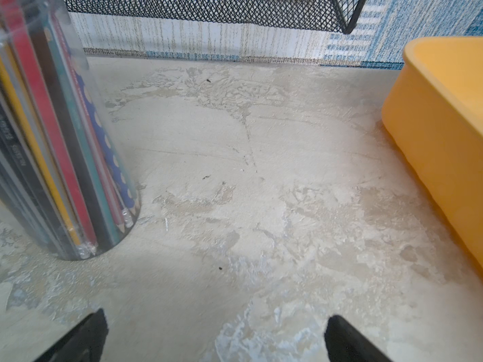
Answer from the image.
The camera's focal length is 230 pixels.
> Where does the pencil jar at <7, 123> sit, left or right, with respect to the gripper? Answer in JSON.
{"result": "left"}
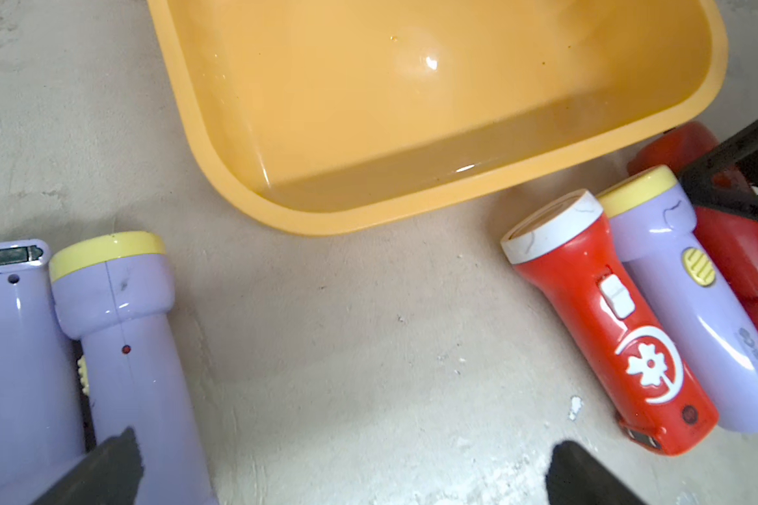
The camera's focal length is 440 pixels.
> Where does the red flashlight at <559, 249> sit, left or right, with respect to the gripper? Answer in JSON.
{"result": "right"}
